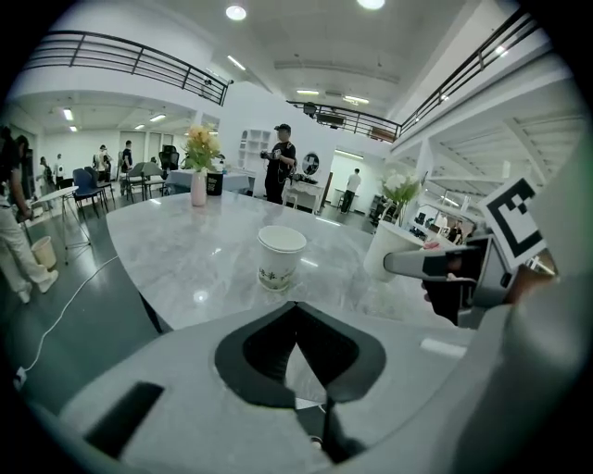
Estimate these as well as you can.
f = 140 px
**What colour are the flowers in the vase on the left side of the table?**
Mostly yellow

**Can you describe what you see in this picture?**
A gripper is held over a pale marbled table with a paper cup and flowers on it, in a large white indoor space where several people are standing in the background.

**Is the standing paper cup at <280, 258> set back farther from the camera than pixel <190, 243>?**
Nope

